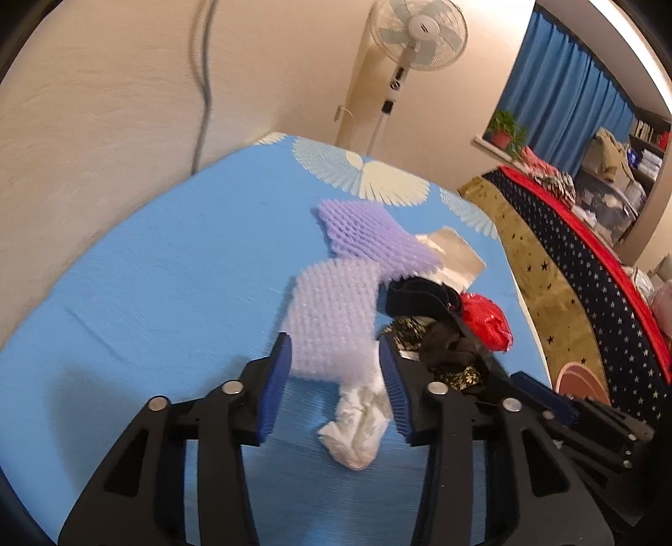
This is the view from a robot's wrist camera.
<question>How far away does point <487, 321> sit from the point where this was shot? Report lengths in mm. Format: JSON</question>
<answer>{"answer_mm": 190}</answer>
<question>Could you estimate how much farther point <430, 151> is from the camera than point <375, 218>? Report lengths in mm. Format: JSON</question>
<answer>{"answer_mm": 1038}</answer>
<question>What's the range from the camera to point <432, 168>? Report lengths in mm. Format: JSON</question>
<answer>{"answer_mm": 1380}</answer>
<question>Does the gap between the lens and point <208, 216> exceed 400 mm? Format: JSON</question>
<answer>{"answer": false}</answer>
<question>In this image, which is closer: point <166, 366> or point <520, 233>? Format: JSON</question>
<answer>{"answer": "point <166, 366>"}</answer>
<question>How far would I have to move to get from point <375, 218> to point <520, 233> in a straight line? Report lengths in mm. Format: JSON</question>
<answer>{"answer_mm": 622}</answer>
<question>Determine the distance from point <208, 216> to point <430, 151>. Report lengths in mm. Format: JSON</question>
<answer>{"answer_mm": 1437}</answer>
